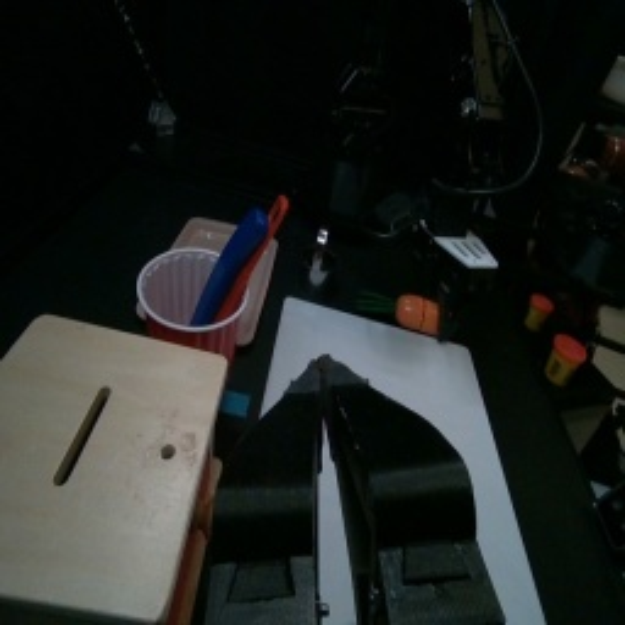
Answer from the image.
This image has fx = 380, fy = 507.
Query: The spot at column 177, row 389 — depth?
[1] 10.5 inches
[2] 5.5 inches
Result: [1]
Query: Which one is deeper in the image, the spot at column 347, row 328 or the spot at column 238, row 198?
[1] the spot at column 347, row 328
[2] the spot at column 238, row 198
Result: [2]
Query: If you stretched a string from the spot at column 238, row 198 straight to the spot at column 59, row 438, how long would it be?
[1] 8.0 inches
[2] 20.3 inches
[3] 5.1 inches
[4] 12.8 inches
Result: [2]
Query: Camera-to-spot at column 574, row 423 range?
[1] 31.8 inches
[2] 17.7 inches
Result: [1]
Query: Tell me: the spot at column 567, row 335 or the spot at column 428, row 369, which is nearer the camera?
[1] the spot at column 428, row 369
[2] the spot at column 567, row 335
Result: [1]
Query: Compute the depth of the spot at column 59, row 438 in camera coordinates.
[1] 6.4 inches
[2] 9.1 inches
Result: [2]
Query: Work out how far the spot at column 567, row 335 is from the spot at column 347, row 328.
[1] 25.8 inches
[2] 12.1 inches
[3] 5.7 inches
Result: [1]
